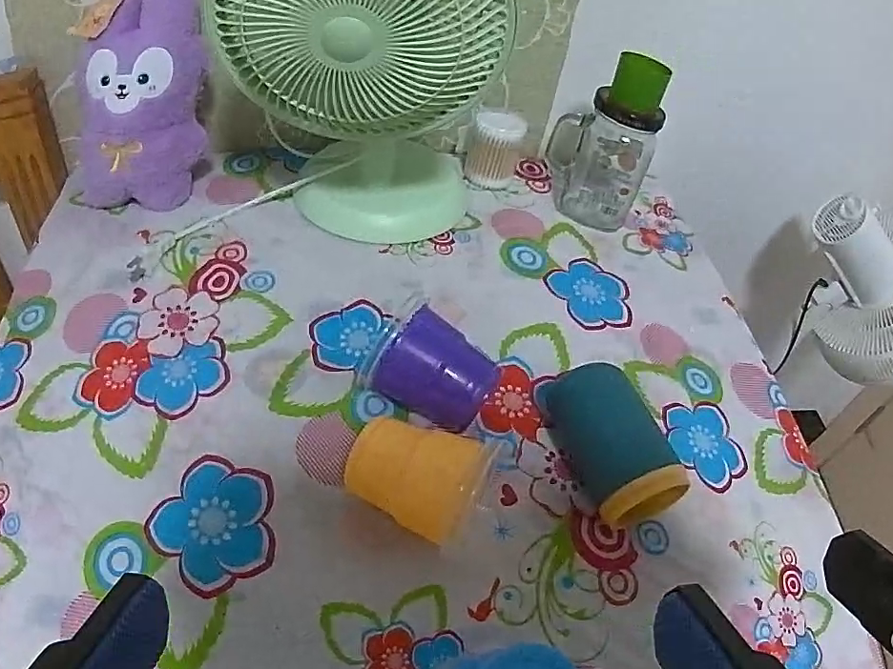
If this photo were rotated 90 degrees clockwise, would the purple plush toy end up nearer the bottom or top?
top
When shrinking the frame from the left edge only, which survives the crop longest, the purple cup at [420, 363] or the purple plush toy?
the purple cup
